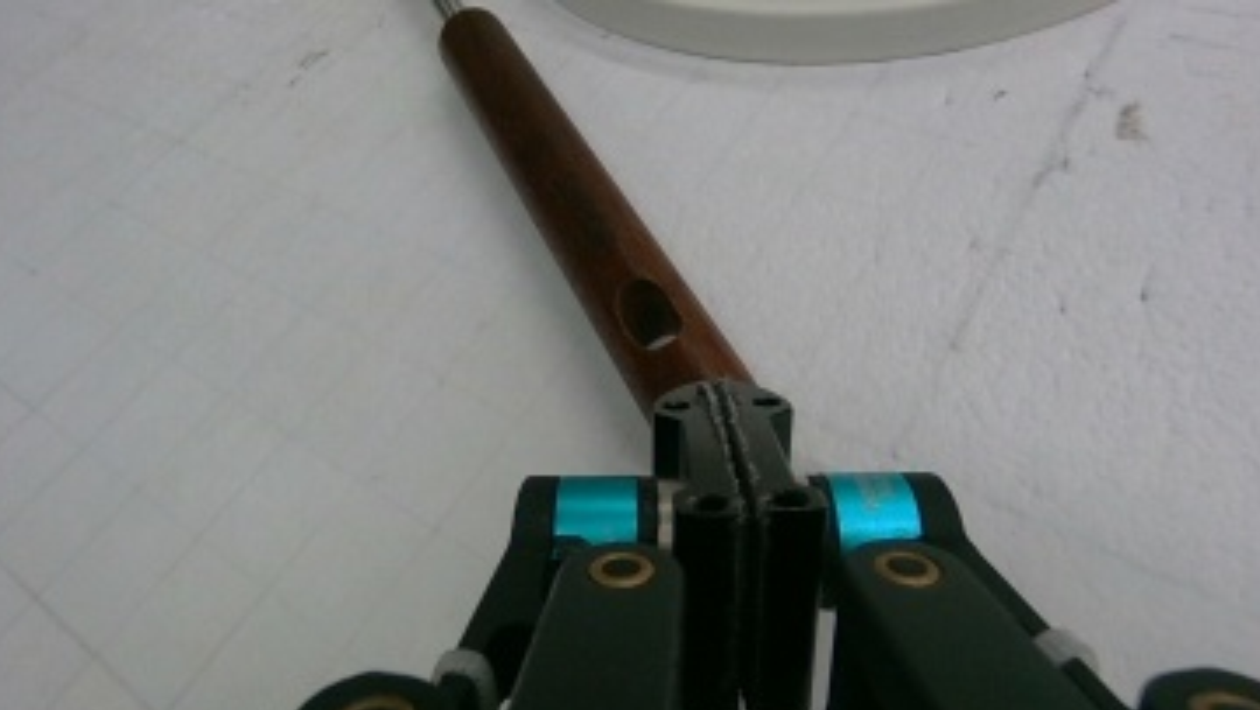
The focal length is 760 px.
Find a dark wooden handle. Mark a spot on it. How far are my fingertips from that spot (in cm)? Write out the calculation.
Where the fingertips would meet: at (696, 463), depth ≈ 11.2 cm
Dark wooden handle: at (670, 351), depth ≈ 10.8 cm
Ahead = object depth − fingertip depth = 10.8 − 11.2 = -0.4 cm
Right of the fingertips ≈ -0.4 cm
Down from the fingertips ≈ -1.6 cm
Straight-line distance = √(ahead² + right² + down²) = √((-0.4)² + (-0.4)² + (-1.6)²) = 1.7 cm
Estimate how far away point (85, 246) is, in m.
0.18
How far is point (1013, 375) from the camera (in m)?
0.12
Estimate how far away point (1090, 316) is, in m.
0.13
